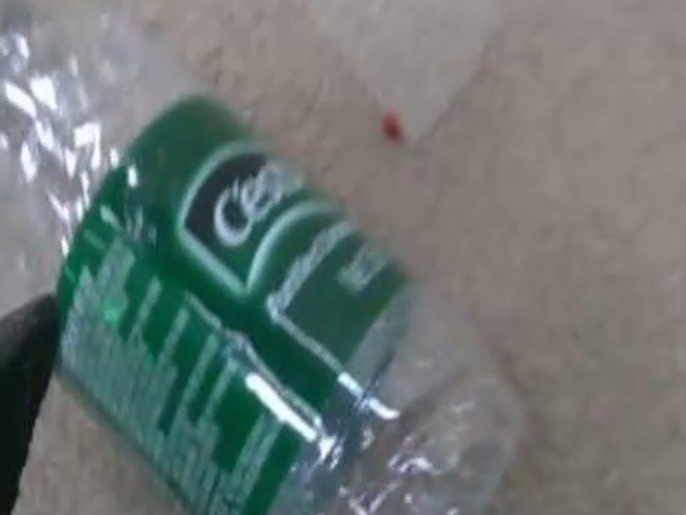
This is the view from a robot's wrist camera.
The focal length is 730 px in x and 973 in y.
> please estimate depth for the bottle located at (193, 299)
0.139 m.
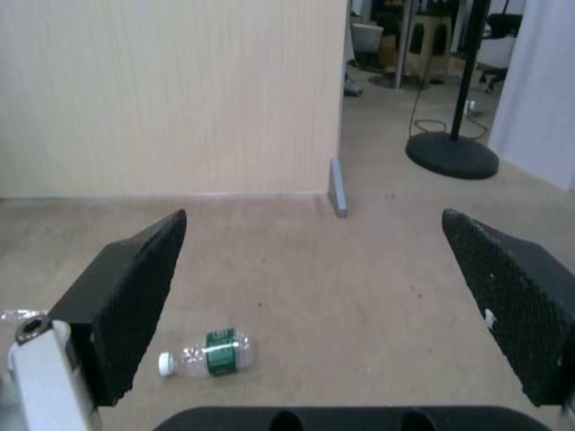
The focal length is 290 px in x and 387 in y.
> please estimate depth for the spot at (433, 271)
0.785 m.
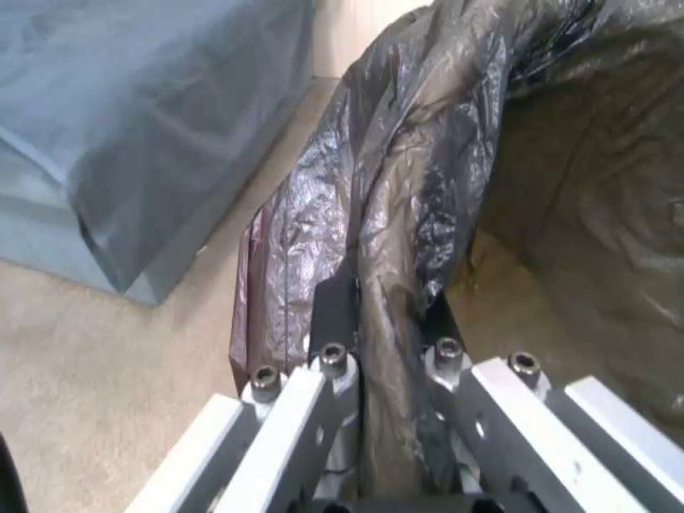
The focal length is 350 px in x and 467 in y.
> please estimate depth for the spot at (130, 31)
0.496 m.
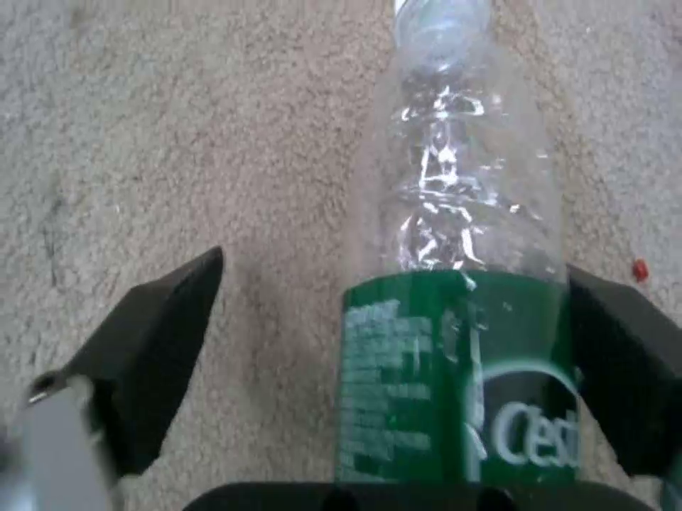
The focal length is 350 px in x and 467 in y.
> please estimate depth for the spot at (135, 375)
0.075 m.
